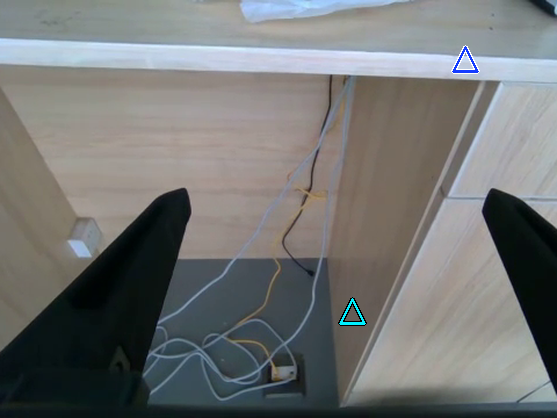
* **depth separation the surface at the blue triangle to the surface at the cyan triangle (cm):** 56.1
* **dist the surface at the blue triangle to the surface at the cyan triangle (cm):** 65.0
